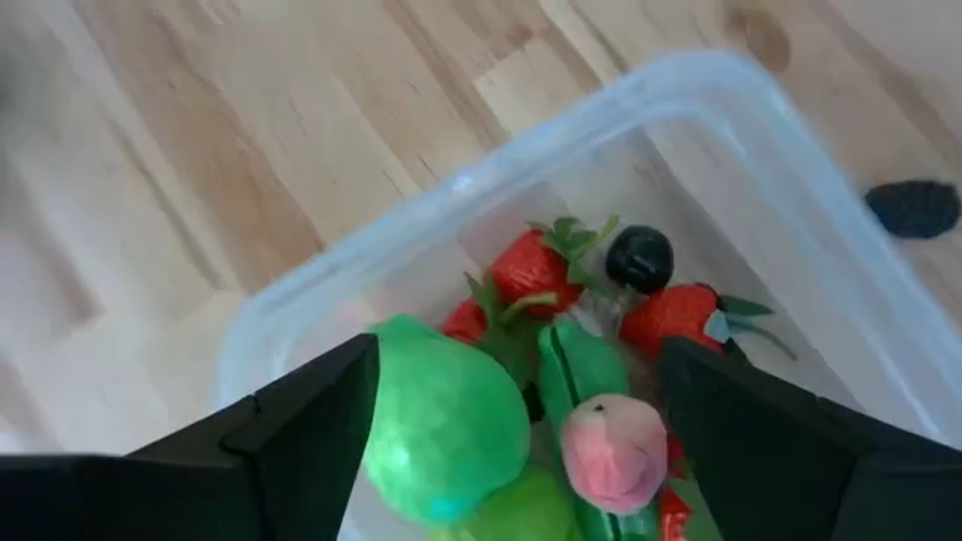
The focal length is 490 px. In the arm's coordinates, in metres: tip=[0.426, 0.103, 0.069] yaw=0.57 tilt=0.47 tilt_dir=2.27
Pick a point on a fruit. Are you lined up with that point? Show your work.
Fruit: pixel (612, 433)
Spot straight below the gripper: (526, 351)
Error right in the image ≈ 0.024 m
Error up in the image ≈ -0.022 m
Image right, in the arm's axes = (cos(yaw), sin(yaw)) = (cos(0.57), sin(0.57)) = (0.842, 0.540)
Image up, in the arm's axes = (-sin(yaw), cos(yaw)) = (-0.540, 0.842)
Move = error right × image right + error up × image up = 0.024 × (0.842, 0.540) + (-0.022) × (-0.540, 0.842) = (0.032, -0.006) m
Goal = tip + move = (0.426, 0.103) + (0.032, -0.006) = (0.458, 0.097) m
Distance to move = √(0.032² + (-0.006)²) = 0.033 m
Lined up (within 0.02 m)? 0.033 ≥ 0.02, so no
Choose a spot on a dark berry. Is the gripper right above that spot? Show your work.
Dark berry: pixel (639, 262)
Spot straight below the gripper: (526, 351)
Error right in the image ≈ 0.040 m
Error up in the image ≈ 0.030 m
Image right, in the arm's axes = (cos(yaw), sin(yaw)) = (cos(0.57), sin(0.57)) = (0.842, 0.540)
Image up, in the arm's axes = (-sin(yaw), cos(yaw)) = (-0.540, 0.842)
Move = error right × image right + error up × image up = 0.040 × (0.842, 0.540) + 0.030 × (-0.540, 0.842) = (0.017, 0.047) m
Goal = tip + move = (0.426, 0.103) + (0.017, 0.047) = (0.443, 0.150) m
Distance to move = √(0.017² + 0.047²) = 0.050 m
Lined up (within 0.02 m)? 0.050 ≥ 0.02, so no
